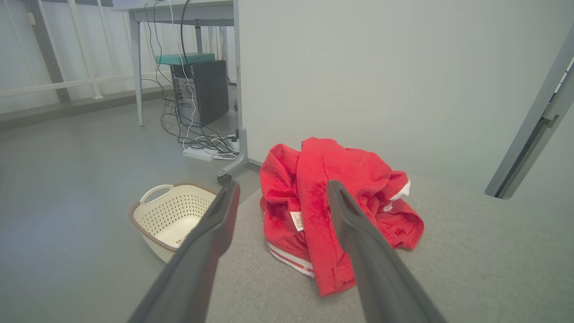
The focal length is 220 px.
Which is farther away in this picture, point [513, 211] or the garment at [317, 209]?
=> Point [513, 211].
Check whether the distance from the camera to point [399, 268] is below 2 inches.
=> No.
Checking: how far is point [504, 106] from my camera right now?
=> 22.0 inches.
